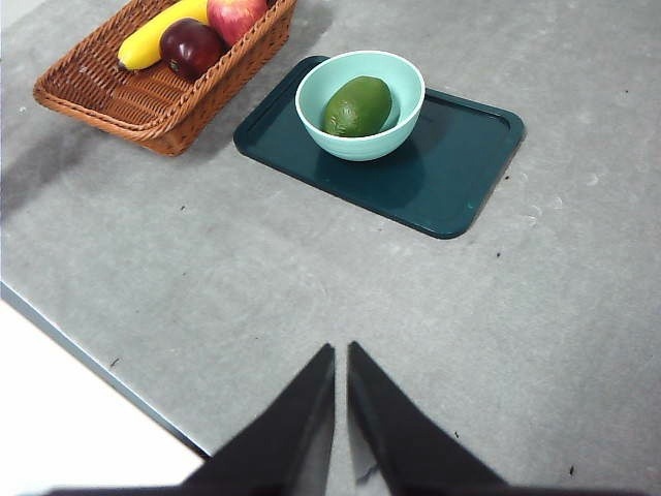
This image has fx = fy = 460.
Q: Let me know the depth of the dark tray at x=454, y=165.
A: The distance between the camera and the dark tray at x=454, y=165 comes out to 17.5 inches.
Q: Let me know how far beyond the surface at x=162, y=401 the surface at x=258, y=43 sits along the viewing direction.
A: The depth gap between the surface at x=162, y=401 and the farther surface at x=258, y=43 is 6.2 inches.
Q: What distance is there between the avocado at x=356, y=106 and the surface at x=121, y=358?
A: The avocado at x=356, y=106 and the surface at x=121, y=358 are 11.6 inches apart.
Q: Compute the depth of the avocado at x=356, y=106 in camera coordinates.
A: From the look of it, the avocado at x=356, y=106 is 16.6 inches from the camera.
